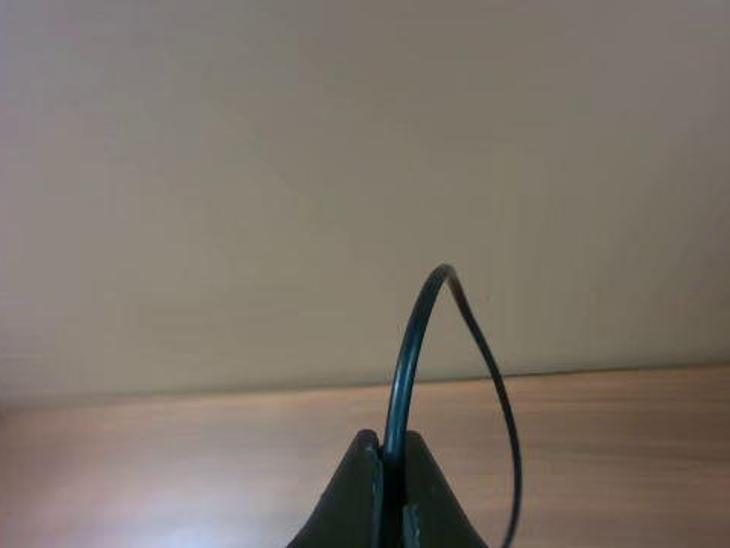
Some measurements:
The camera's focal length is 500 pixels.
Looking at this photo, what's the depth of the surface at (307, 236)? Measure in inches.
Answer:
Approximately 22.3 inches.
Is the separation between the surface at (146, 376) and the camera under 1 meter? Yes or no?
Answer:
Yes
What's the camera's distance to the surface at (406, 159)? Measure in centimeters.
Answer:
That's 48.1 centimeters.
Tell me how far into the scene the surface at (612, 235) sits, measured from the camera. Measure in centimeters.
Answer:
It's roughly 51.8 centimeters from the lens.
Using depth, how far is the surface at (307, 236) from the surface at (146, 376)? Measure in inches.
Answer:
The distance is about 16.9 inches.
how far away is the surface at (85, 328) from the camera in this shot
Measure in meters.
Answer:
Maybe 0.735 meters.
